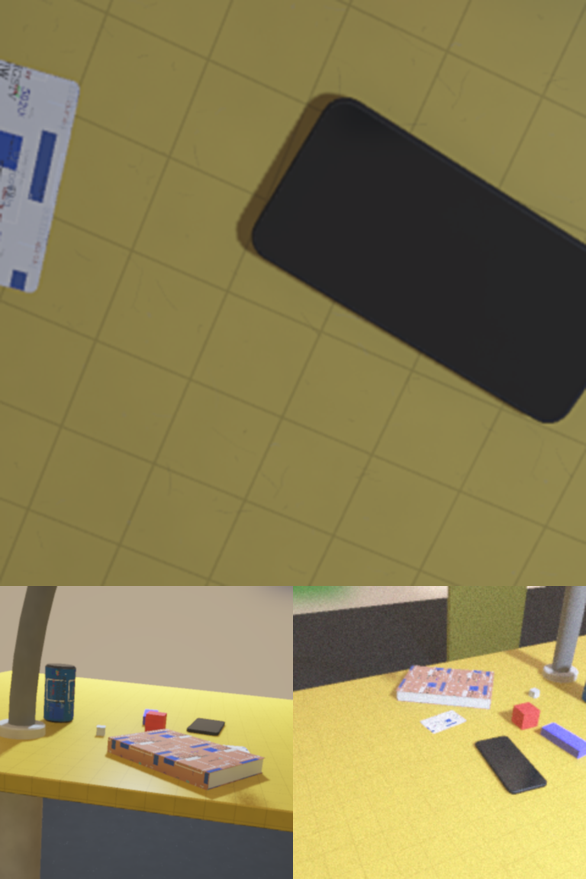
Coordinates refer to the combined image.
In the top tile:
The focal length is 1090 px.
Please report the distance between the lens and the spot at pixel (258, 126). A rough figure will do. 43 centimeters
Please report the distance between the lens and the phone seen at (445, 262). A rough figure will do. 42 centimeters
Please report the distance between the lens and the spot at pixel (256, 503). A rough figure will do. 47 centimeters
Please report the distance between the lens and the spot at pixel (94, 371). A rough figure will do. 46 centimeters
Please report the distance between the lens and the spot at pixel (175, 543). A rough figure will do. 47 centimeters
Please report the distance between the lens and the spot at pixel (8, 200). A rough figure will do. 44 centimeters
